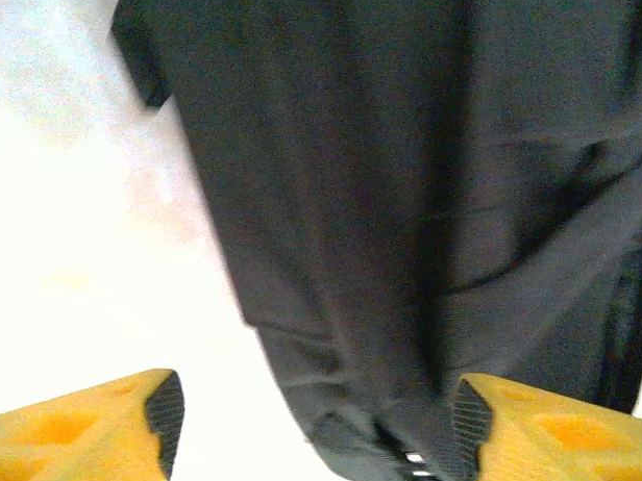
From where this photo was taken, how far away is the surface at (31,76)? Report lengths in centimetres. 16.4
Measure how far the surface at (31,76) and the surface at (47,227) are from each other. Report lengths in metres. 0.062
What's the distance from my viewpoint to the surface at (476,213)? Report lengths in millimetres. 127
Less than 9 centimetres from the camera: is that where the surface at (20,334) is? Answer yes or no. No.
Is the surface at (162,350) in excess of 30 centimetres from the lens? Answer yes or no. No.
